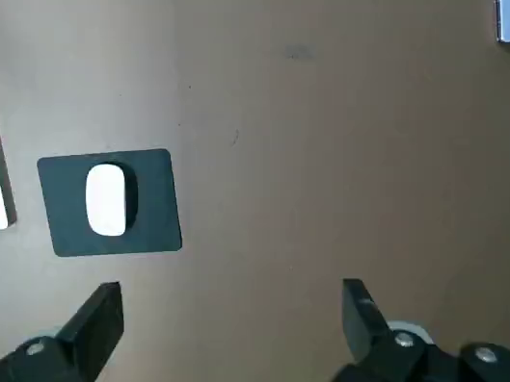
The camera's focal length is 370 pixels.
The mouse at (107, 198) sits 0.554 metres from the camera.
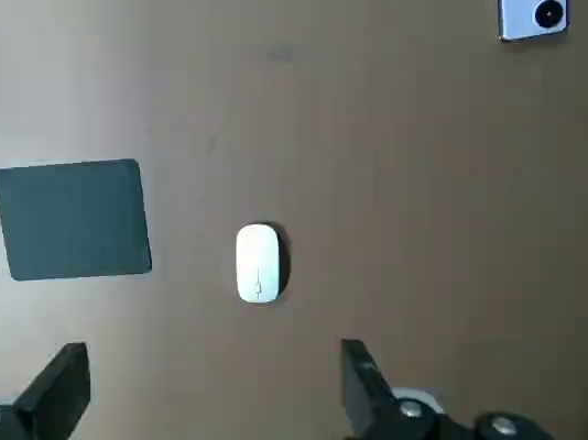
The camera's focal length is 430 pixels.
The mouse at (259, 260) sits 0.579 metres from the camera.
